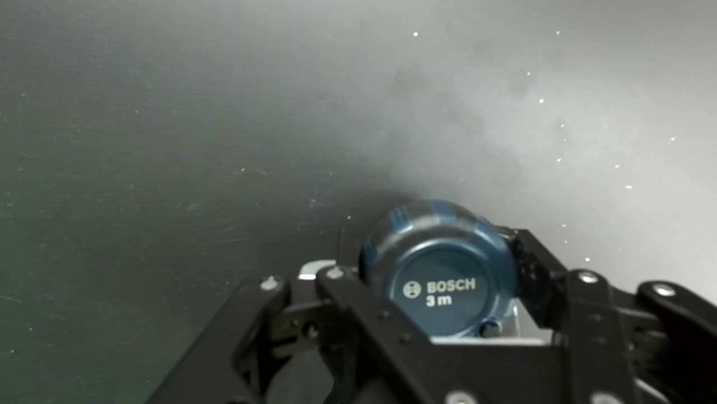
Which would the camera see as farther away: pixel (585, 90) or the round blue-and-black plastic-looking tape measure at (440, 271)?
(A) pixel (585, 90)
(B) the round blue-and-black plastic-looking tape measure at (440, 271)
(A)
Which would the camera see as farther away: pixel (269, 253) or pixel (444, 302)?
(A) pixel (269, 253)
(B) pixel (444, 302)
(A)
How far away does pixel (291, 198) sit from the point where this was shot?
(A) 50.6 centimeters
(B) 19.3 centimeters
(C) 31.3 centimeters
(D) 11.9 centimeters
(B)
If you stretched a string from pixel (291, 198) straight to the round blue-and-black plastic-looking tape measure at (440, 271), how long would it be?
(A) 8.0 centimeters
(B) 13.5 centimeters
(A)
